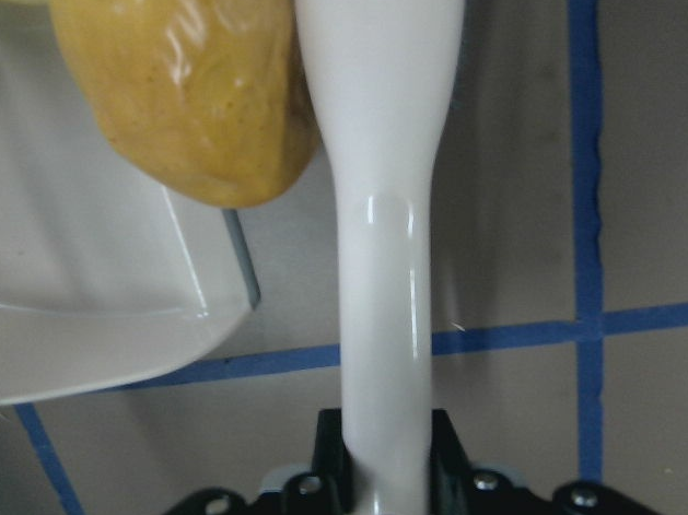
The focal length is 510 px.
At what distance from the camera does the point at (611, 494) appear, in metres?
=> 0.105 metres
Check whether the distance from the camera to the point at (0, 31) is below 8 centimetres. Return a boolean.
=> False
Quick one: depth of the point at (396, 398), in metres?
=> 0.122 metres
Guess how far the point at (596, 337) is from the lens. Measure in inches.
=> 7.5 inches
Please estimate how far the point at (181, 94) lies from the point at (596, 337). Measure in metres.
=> 0.166 metres
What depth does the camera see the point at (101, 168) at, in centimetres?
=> 17.6 centimetres
